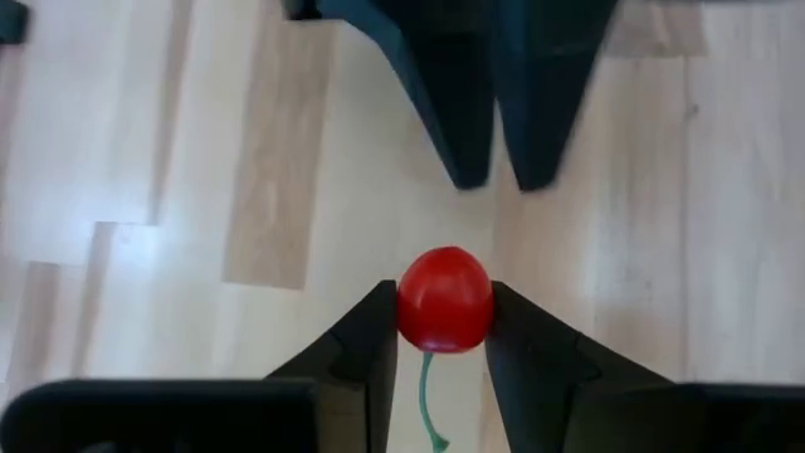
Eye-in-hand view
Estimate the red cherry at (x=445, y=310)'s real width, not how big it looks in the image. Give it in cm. 2.2cm
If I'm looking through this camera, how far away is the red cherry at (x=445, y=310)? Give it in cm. 8.9cm
